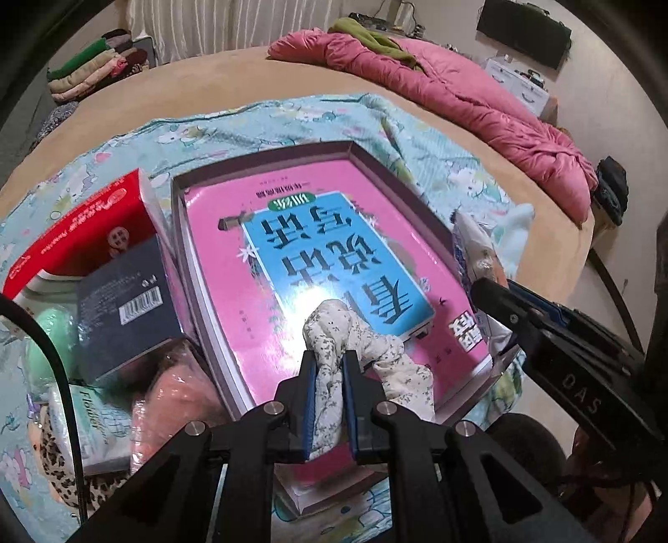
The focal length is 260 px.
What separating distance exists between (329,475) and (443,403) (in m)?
0.098

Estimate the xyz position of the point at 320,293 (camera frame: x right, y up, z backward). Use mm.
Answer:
(-9, -1, -199)

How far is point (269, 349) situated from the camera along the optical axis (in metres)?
0.171

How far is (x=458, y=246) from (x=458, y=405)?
111 millimetres

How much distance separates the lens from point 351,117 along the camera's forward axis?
40.6 cm

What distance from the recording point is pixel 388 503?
13.0 centimetres

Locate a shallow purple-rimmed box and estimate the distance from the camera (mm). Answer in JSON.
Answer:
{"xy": [267, 164], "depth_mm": 261}

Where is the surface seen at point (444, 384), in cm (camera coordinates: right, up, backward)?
(8.7, -7.1, -17.5)

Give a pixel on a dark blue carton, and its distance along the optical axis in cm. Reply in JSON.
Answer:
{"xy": [125, 309], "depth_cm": 10.8}

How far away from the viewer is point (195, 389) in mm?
108

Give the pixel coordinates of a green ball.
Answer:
(60, 334)

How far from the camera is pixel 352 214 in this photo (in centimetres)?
25.2

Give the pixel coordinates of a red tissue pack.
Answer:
(79, 234)

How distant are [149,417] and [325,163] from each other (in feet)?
1.014

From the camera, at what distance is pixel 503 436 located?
15.9 cm

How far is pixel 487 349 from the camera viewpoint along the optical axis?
0.644ft

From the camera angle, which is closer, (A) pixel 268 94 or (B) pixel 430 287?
(B) pixel 430 287

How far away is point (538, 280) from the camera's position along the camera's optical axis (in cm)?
26.4

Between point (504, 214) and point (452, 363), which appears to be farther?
point (504, 214)

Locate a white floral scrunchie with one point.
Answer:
(354,346)

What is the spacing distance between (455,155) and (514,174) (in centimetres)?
20.1

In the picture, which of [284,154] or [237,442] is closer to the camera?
[237,442]
